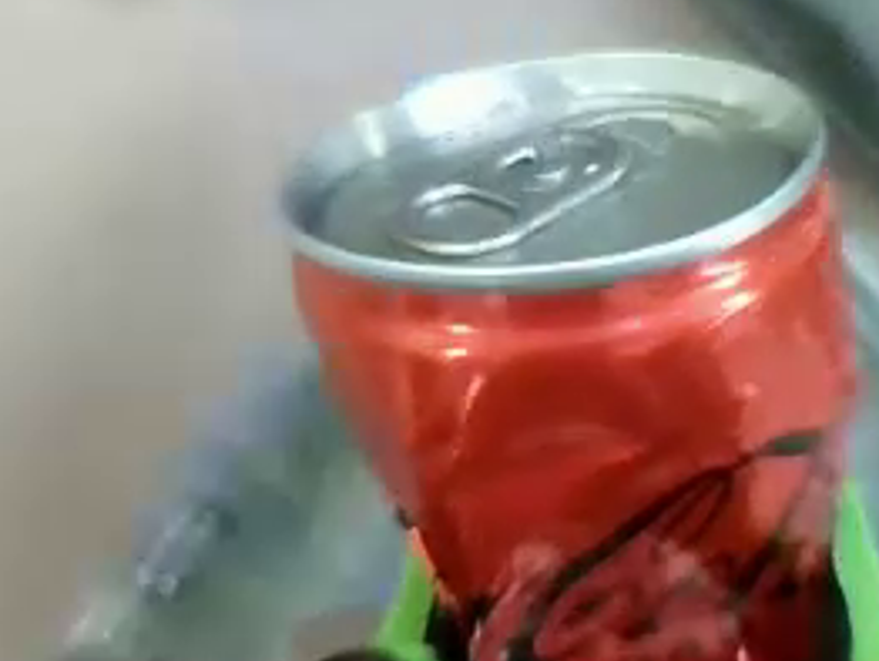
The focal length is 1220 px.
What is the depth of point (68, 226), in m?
0.32
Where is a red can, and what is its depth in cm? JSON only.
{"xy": [572, 266], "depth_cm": 11.1}
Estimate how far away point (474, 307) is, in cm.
11.2
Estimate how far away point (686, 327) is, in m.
0.11
